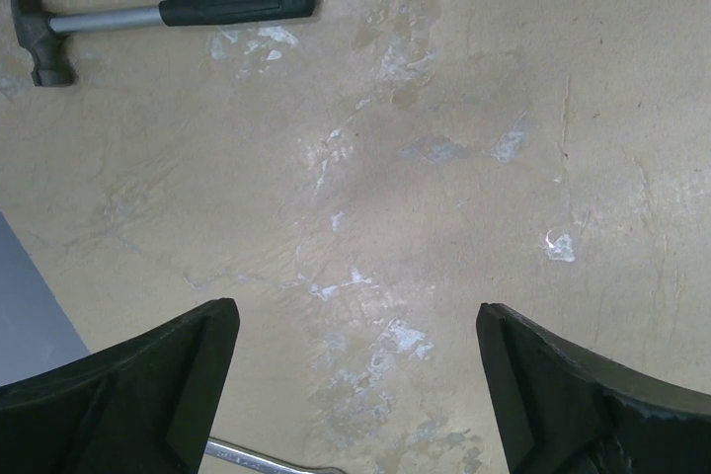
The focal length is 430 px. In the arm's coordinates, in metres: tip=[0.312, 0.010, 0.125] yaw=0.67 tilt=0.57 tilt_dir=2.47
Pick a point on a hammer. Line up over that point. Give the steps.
Hammer: at (44, 29)
Going straight down, the gripper lands at: (392, 227)
Error right in the image ≈ -0.192 m
Error up in the image ≈ 0.110 m
Image right, in the arm's axes = (cos(yaw), sin(yaw)) = (cos(0.67), sin(0.67)) = (0.784, 0.621)
Image up, in the arm's axes = (-sin(yaw), cos(yaw)) = (-0.621, 0.784)
Move = error right × image right + error up × image up = -0.192 × (0.784, 0.621) + 0.110 × (-0.621, 0.784) = (-0.219, -0.033) m
New position = tip + move = (0.312, 0.010) + (-0.219, -0.033) = (0.093, -0.023) m
Length of the move = √((-0.219)² + (-0.033)²) = 0.221 m
Lined up before the move (within 0.02 m)? 0.221 ≥ 0.02, so no
